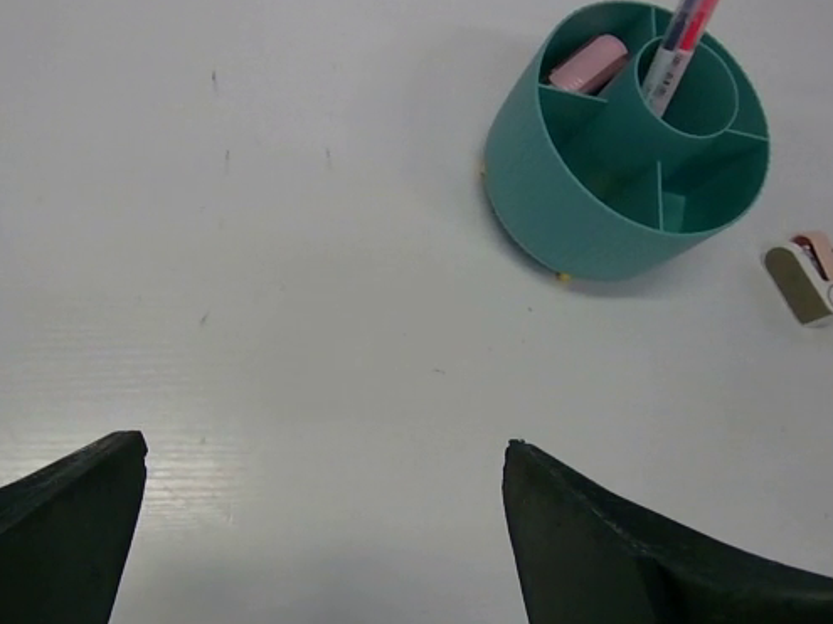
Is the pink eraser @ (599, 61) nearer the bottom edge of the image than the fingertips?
No.
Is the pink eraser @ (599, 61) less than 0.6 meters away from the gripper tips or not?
Yes.
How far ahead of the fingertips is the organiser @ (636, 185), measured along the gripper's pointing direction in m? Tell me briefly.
About 0.237 meters.
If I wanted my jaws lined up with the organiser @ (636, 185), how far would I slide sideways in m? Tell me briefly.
Estimate: 0.167 meters right.
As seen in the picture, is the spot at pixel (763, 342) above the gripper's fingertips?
Yes.
